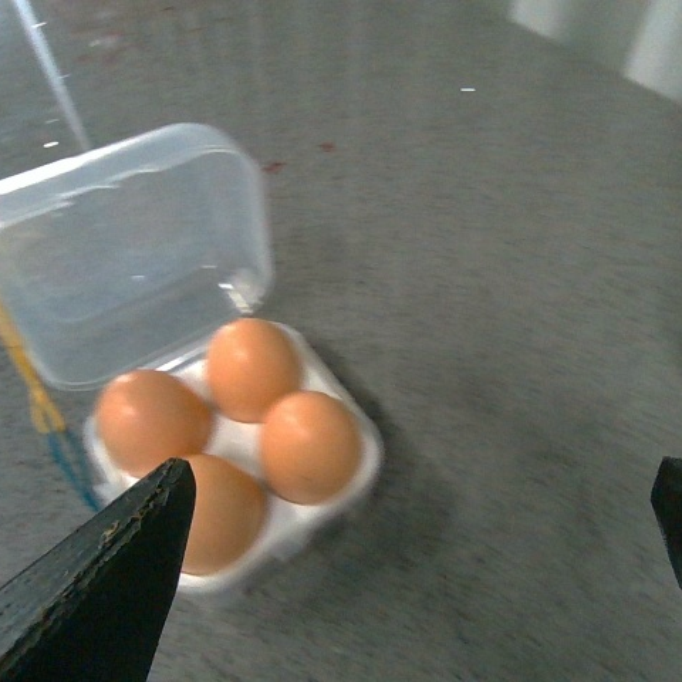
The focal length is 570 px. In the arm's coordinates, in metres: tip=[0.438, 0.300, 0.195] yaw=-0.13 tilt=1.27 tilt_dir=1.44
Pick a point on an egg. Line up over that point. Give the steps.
Egg: pixel (307, 434)
Where the gripper would land: (385, 678)
Offset right in the image ~ -0.030 m
Offset up in the image ~ 0.068 m
Image right, in the arm's axes = (cos(yaw), sin(yaw)) = (cos(-0.13), sin(-0.13)) = (0.992, -0.130)
Image up, in the arm's axes = (-sin(yaw), cos(yaw)) = (0.130, 0.992)
Move = offset right * image right + offset up * image up = -0.030 * (0.992, -0.130) + 0.068 * (0.130, 0.992) = (-0.021, 0.071) m
Target = tip + move = (0.438, 0.300) + (-0.021, 0.071) = (0.417, 0.371) m
Distance to move = sqrt((-0.021)**2 + 0.071**2) = 0.074 m
Lined up before moving (within 0.02 m)? 0.074 >= 0.02, so no
